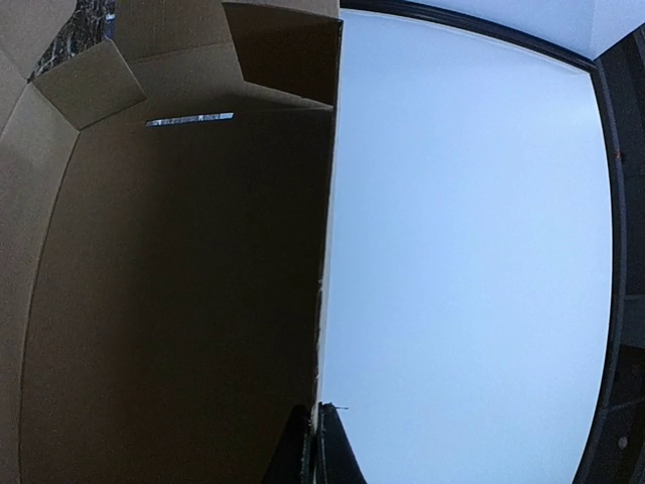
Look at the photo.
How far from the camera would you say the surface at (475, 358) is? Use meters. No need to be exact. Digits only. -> 0.61
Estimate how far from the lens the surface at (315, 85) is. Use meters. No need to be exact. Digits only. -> 0.17
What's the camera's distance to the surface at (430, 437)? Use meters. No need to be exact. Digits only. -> 0.60
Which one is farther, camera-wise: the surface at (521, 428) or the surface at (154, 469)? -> surface at (521, 428)
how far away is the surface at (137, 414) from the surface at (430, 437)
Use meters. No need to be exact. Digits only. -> 0.64
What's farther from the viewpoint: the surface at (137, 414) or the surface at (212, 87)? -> surface at (212, 87)
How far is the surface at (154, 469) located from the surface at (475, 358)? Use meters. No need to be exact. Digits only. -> 0.64
